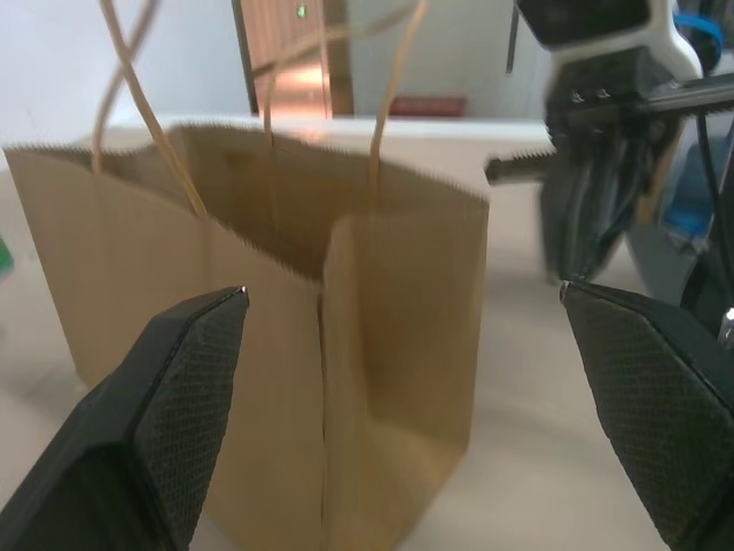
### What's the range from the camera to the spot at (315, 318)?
11.5 cm

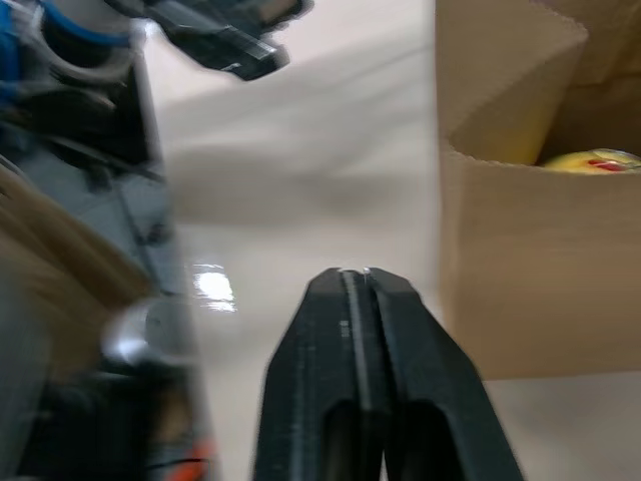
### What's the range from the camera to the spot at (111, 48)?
27.3 cm

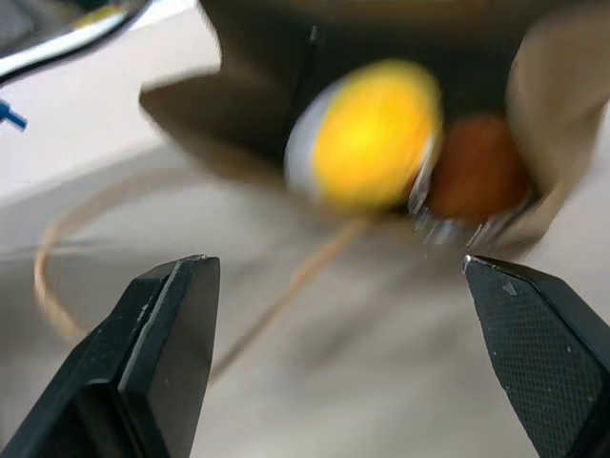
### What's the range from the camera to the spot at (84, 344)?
6.1 cm

